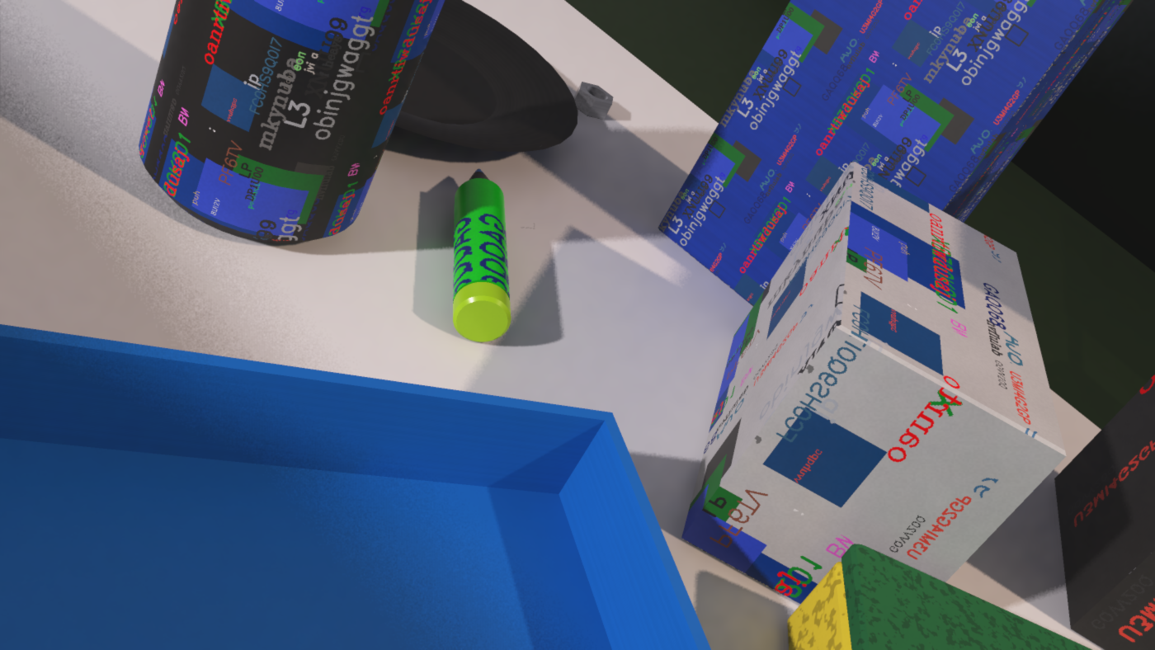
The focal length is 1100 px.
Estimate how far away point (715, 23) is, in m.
3.552
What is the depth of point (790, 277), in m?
0.347
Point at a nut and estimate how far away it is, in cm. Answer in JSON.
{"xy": [593, 101], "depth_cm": 48.9}
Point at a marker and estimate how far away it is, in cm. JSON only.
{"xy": [480, 261], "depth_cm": 32.8}
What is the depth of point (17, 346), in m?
0.208
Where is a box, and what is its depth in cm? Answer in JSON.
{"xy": [875, 398], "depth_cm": 26.1}
